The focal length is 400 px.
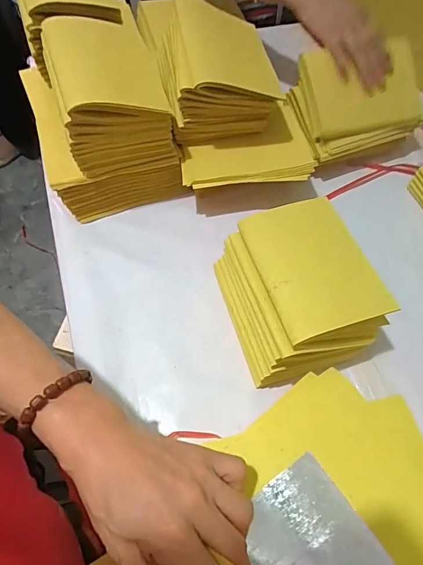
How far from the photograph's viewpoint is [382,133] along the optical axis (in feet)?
1.876

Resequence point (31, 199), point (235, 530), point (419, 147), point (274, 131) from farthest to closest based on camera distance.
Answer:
1. point (31, 199)
2. point (419, 147)
3. point (274, 131)
4. point (235, 530)

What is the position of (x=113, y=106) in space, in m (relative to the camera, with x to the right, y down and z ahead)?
(-0.102, -0.184, 0.418)

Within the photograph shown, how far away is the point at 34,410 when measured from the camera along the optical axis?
253 millimetres

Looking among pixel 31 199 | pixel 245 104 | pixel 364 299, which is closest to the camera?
pixel 364 299

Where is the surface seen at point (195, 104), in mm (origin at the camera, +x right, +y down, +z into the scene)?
(-18, -208, 468)

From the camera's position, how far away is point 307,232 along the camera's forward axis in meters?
0.401

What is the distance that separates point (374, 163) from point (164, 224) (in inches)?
13.69

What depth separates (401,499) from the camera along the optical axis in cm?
29.9

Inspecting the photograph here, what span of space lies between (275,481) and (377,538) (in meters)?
0.079

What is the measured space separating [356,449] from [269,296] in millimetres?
152

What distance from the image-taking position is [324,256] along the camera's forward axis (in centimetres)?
38.6

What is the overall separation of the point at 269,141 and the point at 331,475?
41.5 centimetres

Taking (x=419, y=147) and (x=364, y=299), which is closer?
(x=364, y=299)

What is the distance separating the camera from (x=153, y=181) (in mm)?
535

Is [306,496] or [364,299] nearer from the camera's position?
[306,496]

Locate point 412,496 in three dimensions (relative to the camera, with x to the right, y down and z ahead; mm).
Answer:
(152, 161, 300)

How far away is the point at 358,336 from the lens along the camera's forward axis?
39.5cm

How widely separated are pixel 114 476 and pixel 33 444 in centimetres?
13.8

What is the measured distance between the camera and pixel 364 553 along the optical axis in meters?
0.281

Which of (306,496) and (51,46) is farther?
(51,46)

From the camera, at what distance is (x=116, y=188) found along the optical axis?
1.727 ft

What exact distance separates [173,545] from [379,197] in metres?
0.560
